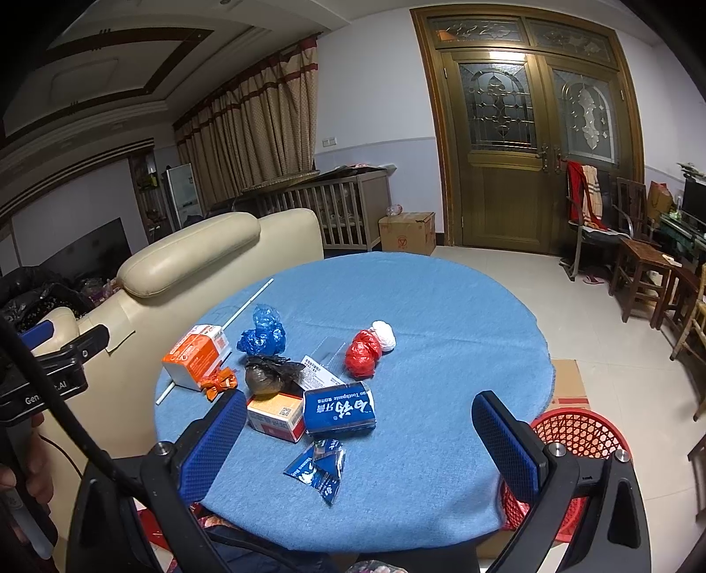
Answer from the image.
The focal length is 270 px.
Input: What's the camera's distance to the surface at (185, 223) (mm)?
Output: It's 3417 mm away.
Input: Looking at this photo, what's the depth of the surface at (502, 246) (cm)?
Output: The surface at (502, 246) sits about 244.1 cm away.
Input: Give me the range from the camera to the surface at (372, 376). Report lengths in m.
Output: The camera is 0.440 m from the surface at (372, 376).
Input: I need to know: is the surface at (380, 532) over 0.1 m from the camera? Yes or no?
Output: yes
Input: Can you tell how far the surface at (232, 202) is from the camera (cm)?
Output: I'd say 329.1 cm.
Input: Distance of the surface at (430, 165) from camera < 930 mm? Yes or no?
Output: no
